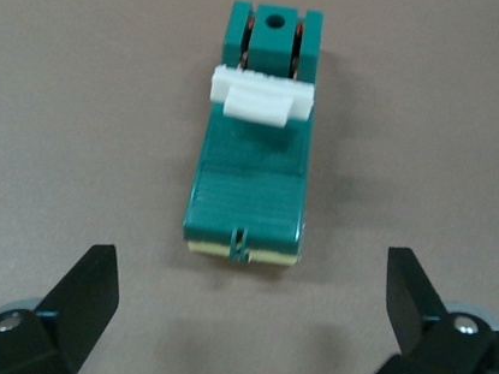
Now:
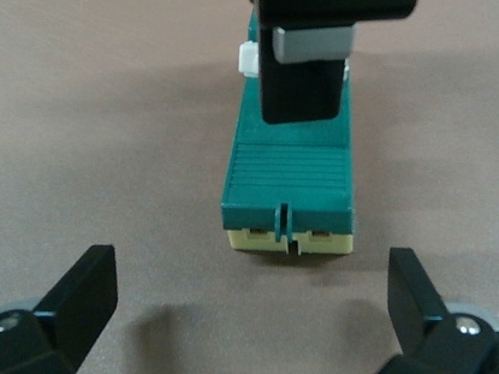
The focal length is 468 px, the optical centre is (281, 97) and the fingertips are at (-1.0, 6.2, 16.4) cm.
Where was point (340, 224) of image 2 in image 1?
[288, 250]
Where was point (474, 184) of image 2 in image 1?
[413, 206]
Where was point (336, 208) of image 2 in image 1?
[285, 237]
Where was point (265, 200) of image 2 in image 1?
[223, 222]
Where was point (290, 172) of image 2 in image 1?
[248, 197]
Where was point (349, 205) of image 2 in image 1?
[297, 234]
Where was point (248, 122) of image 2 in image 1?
[214, 139]
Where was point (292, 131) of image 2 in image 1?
[253, 154]
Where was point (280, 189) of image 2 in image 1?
[238, 212]
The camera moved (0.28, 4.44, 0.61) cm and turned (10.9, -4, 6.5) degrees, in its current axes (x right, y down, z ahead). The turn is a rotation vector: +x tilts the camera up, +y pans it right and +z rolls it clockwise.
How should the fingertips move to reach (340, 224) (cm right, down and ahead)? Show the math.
Match in image 1: (288, 250)
Lens distortion: small
With the camera's turn undone = (288, 250) rotated by (-10.9, 4, -6.5) degrees = (347, 353)
Disparity in y = 353 - 224 = 129 px
Pixels from centre = 353 - 97 = 256 px
Depth = (focal length * move down - pixels from centre * move ahead) / disparity = (468 * 4.44 - 256 * 0.61) / 129 = (2077.92 - 156.16) / 129 = 1921.76 / 129 = 14.9 cm
Right of the camera = (x - centre x) * depth / focal length = (340 - 281) * 14.9 / 468 = 1.9 cm
Down from the camera = (y - centre y) * depth / focal length = (224 - 97) * 14.9 / 468 = 4.0 cm
Offset = (right, down, depth) - fingertips = (1.9, 4.0, 14.9) - (-1.0, 6.2, 16.4) = (2.9, -2.2, -1.5) cm
Would the fingertips close on that exact spot? no
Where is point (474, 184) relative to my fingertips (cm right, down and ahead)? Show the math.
Match in image 1: (413, 206)
Lens distortion: small
With the camera's turn undone = (413, 206) rotated by (-10.9, 4, -6.5) degrees = (477, 290)
Disparity in y = 290 - 184 = 106 px
Pixels from centre = 290 - 97 = 193 px
Depth = (focal length * move down - pixels from centre * move ahead) / disparity = (468 * 4.44 - 193 * 0.61) / 106 = (2077.92 - 117.73) / 106 = 1960.19 / 106 = 18.5 cm
Right of the camera = (x - centre x) * depth / focal length = (474 - 281) * 18.5 / 468 = 7.6 cm
Down from the camera = (y - centre y) * depth / focal length = (184 - 97) * 18.5 / 468 = 3.4 cm
Offset = (right, down, depth) - fingertips = (7.6, 3.4, 18.5) - (-1.0, 6.2, 16.4) = (8.6, -2.8, 2.1) cm
Would the fingertips close on that exact spot? no
